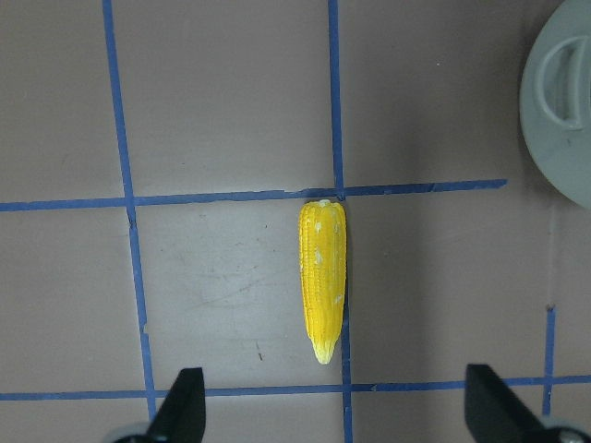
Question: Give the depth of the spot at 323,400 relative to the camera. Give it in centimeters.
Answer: Roughly 51.9 centimeters.

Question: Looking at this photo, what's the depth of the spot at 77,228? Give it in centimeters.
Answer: It's roughly 49.1 centimeters from the lens.

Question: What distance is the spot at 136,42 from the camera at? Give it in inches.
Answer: Approximately 17.9 inches.

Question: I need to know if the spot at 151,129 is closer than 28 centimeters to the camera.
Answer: No.

